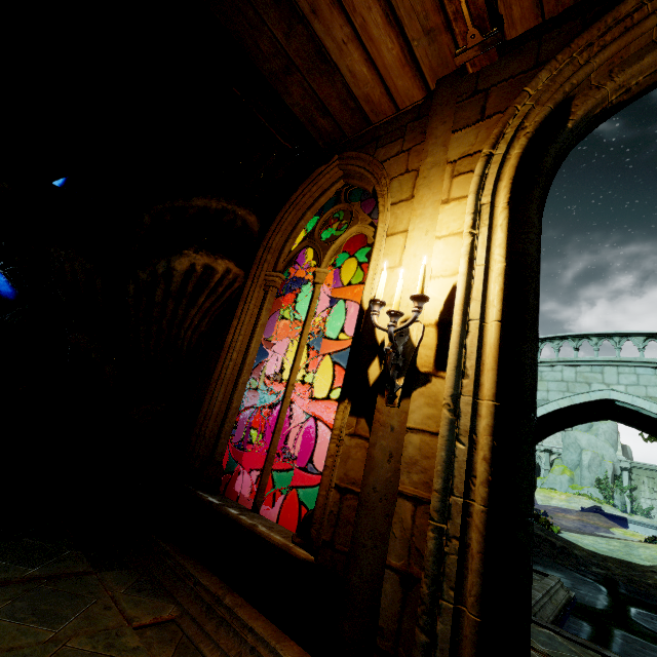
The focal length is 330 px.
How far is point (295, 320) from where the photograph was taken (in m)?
16.2

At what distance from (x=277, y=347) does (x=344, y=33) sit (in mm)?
3798

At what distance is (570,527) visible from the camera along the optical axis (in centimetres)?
2042

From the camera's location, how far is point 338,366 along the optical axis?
7.37m

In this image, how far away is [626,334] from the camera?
42.9 feet

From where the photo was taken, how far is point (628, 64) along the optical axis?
7.80 ft

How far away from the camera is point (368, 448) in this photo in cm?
225

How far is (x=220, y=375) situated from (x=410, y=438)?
267cm

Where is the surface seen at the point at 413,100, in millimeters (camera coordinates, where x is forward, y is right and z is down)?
(3717, 958, -2584)

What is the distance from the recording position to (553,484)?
40.5 m

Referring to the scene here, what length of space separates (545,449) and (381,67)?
171 ft

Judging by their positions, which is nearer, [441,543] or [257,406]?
[441,543]

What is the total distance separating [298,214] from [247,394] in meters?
2.58

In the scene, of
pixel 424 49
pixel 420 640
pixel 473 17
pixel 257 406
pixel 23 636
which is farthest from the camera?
pixel 257 406

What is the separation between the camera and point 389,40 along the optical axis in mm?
3242

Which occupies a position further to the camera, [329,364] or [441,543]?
[329,364]

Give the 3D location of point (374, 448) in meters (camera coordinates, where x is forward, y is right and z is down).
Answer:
(2.22, 0.31, 0.81)

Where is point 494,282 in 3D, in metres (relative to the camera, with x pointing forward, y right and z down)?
(2.17, 1.10, -0.30)

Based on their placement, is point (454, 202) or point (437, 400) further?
point (454, 202)

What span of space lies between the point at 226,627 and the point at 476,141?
4154mm

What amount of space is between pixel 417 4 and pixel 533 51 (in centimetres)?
110

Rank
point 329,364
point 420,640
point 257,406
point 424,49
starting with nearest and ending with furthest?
point 420,640
point 424,49
point 257,406
point 329,364

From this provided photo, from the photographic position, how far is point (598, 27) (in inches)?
94.2
